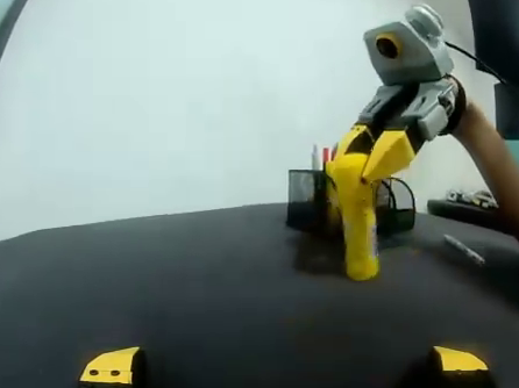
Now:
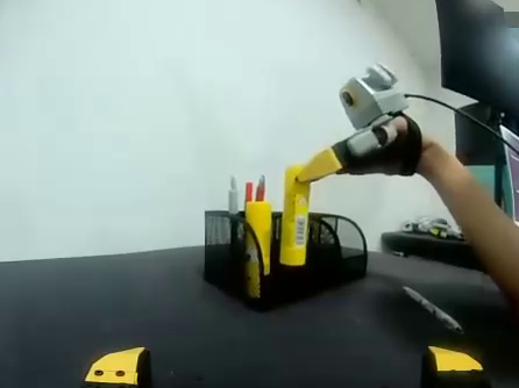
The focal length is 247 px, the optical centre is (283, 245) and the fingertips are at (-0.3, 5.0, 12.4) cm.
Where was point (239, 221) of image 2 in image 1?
[322, 177]
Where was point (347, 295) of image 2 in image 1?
[400, 250]
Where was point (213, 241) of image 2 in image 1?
[296, 196]
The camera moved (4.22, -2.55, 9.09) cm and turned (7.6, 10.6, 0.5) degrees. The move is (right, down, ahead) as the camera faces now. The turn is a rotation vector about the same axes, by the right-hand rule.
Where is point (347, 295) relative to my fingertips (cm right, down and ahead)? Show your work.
Same point in image 1: (400, 250)
Lens distortion: too large to triangulate
Depth by eye ≈ 30.6 cm
Right of the camera ≈ 8.2 cm
Down from the camera ≈ 6.5 cm
Offset = (right, down, depth) - fingertips = (8.2, 6.5, 30.6) - (-0.3, 5.0, 12.4) = (8.5, 1.5, 18.2) cm
Would the fingertips close on that exact spot? no
